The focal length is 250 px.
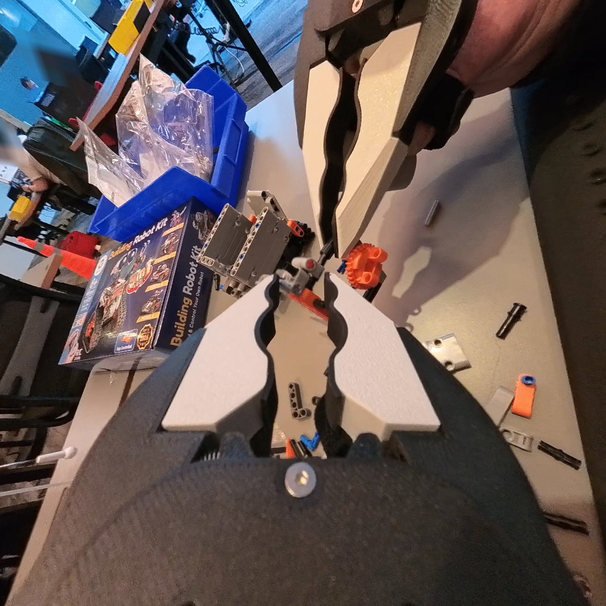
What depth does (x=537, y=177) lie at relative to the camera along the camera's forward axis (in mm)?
174

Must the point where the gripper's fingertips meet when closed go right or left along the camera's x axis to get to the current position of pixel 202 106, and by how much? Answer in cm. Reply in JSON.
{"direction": "left", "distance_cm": 15.5}

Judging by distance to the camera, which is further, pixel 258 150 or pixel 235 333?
pixel 258 150

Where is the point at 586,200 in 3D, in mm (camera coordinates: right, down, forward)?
(167, -60, 150)

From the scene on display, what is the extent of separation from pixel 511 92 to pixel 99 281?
61.9 cm

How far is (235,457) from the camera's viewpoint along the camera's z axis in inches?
2.19

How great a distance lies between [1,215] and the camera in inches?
168.99

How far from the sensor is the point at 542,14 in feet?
0.395

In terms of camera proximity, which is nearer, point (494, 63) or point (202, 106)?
point (494, 63)

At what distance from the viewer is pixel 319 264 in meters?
0.151

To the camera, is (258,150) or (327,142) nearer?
(327,142)

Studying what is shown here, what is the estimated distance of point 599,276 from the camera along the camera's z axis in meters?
0.137

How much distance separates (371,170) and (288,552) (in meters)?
0.138

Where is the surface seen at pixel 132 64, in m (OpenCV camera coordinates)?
(-1.098, -1.533, 1.637)

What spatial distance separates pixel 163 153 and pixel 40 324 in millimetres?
1094

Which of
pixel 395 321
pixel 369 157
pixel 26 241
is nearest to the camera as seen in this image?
pixel 369 157

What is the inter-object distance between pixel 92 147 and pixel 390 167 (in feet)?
1.566

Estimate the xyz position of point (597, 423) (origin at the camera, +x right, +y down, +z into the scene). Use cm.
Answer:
(14.5, 5.9, 12.5)

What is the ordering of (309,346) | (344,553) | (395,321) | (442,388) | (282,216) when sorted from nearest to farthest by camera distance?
(344,553) < (442,388) < (395,321) < (309,346) < (282,216)

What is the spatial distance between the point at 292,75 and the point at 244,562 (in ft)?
8.601

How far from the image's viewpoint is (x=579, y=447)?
0.133 meters

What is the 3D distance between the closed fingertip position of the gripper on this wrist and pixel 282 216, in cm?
13.8

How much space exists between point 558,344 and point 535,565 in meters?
0.157

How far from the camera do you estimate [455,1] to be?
9.3 cm

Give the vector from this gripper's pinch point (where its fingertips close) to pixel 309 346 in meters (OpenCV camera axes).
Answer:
(0.006, 0.057, 0.093)

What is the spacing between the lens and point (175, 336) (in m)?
0.306

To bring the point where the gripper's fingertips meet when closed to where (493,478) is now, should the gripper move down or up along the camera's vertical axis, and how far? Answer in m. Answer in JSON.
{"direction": "down", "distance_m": 0.052}
